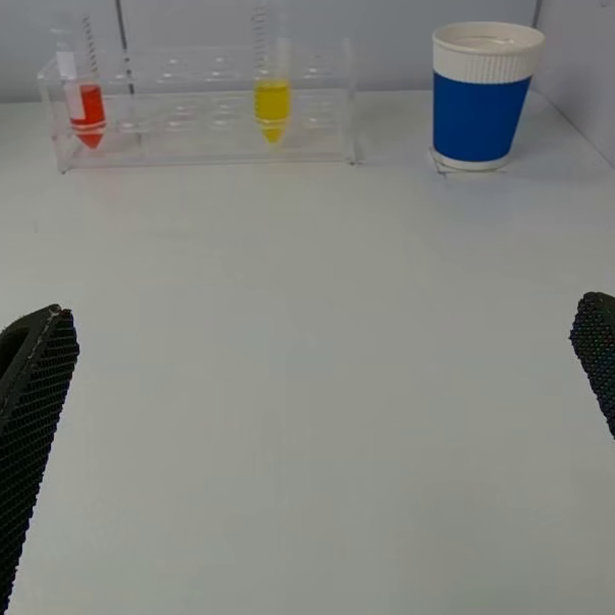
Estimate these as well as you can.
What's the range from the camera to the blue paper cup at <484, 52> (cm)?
44.0 cm.
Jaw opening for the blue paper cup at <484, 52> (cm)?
6.2 cm.
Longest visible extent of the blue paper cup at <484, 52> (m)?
0.108 m.
